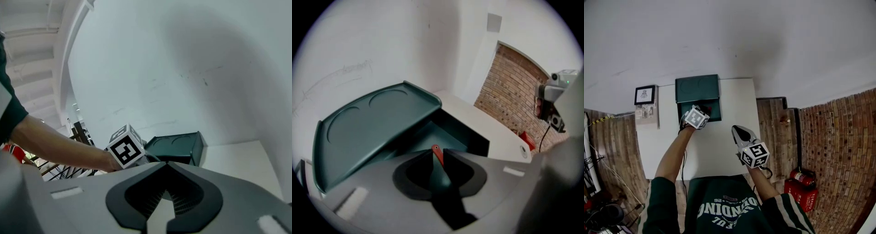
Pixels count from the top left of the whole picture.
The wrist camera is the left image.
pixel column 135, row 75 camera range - 18.3 inches
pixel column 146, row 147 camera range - 17.4 inches
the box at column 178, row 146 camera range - 13.1 inches
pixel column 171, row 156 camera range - 12.0 inches
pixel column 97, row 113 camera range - 34.7 inches
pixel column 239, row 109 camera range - 8.7 inches
